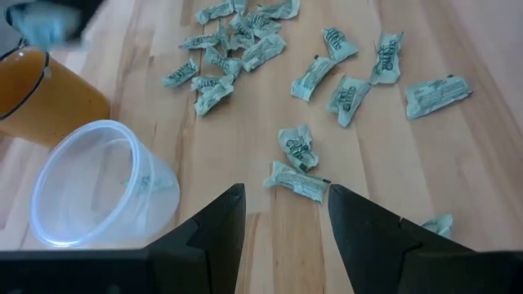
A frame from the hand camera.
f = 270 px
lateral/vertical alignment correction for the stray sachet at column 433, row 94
Right 142 millimetres, up 21 millimetres.
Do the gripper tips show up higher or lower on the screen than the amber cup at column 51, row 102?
Lower.
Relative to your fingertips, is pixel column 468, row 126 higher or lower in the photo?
Higher.
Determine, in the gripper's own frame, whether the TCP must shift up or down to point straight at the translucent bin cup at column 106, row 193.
Down.
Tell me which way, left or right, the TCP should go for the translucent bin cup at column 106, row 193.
Left.
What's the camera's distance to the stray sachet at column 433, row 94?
236 millimetres.
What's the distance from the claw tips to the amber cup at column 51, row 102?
310 millimetres.
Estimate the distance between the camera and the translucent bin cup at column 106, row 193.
310 millimetres.
